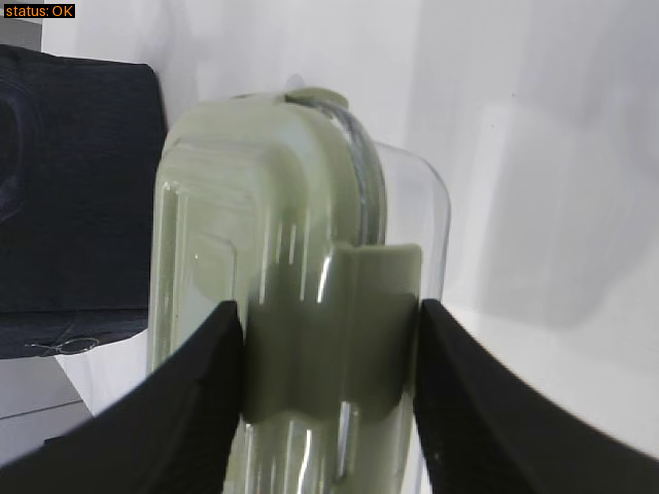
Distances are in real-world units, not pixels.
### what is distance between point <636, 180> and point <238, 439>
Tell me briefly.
About 6.2 inches apart.

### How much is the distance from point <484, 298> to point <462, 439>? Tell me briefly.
Somewhere around 5.8 inches.

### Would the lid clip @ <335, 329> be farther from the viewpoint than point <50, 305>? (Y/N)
N

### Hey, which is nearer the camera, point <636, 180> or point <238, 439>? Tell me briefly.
The closer one is point <238, 439>.

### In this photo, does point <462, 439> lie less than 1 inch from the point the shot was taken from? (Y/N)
N

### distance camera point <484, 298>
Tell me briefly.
8.8 inches or so.

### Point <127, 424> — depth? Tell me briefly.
The depth is 2.8 inches.

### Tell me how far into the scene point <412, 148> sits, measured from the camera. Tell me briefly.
About 9.9 inches from the camera.

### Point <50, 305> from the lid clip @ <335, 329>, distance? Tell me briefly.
My estimate is 12.8 inches.

